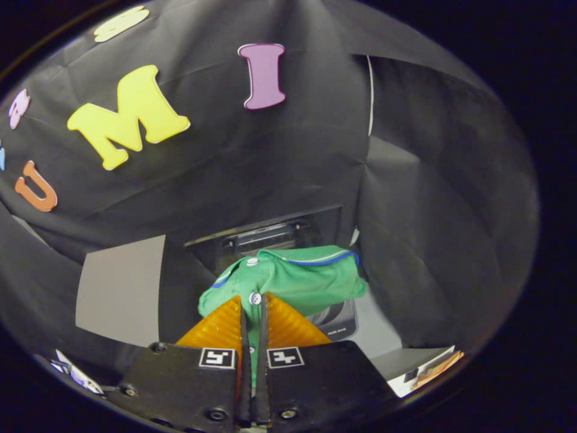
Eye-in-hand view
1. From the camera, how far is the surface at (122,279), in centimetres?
30.4 centimetres.
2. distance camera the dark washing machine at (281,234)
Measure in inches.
17.2 inches.
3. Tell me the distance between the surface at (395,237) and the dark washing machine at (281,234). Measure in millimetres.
582 millimetres.
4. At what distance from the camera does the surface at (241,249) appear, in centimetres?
43.5 centimetres.
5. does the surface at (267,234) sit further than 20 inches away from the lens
No.
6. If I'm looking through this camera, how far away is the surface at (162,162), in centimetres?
52.6 centimetres.
